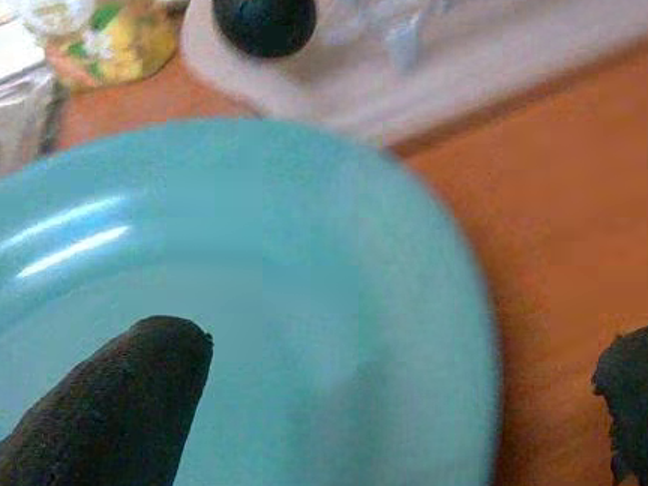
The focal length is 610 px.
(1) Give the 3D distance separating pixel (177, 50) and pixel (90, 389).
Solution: 36.3 centimeters
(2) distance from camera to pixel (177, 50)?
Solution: 40.3 centimeters
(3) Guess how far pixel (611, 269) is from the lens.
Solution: 16.0 centimeters
